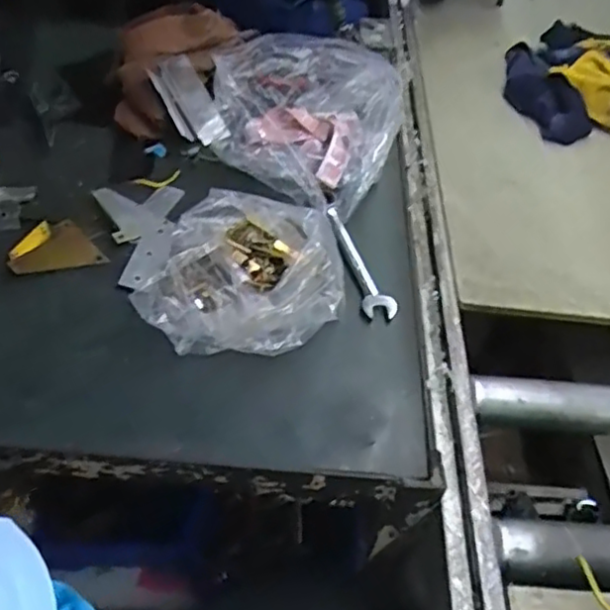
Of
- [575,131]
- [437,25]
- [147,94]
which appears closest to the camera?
[147,94]

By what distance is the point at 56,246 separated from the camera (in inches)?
26.12

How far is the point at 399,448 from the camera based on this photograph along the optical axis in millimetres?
537

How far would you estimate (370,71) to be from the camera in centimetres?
77.6

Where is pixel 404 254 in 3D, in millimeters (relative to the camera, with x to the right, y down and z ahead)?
(110, -56, 717)

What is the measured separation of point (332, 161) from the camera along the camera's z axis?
731 millimetres

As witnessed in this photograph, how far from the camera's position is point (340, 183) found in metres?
0.74

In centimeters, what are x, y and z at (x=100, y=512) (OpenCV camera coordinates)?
(-25.8, 26.1, 81.6)

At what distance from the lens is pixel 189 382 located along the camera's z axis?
57.3cm

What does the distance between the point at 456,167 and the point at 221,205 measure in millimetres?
364

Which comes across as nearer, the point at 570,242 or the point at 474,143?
the point at 570,242

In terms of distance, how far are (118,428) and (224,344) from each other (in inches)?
4.59

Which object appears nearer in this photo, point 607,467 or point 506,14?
point 607,467

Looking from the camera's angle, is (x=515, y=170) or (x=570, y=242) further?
(x=515, y=170)

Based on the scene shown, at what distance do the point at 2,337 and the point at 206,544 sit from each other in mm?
391

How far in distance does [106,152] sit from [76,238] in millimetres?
154

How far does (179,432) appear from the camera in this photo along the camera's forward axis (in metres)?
0.54

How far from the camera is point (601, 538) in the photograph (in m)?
0.53

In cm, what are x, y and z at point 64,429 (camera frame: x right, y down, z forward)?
(-19.4, 10.0, 52.3)

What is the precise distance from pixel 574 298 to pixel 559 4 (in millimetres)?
851

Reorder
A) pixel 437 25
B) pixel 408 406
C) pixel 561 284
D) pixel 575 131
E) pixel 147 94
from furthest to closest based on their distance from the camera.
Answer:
1. pixel 437 25
2. pixel 575 131
3. pixel 147 94
4. pixel 561 284
5. pixel 408 406

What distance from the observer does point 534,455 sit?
1085 mm

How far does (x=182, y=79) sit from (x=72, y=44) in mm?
191
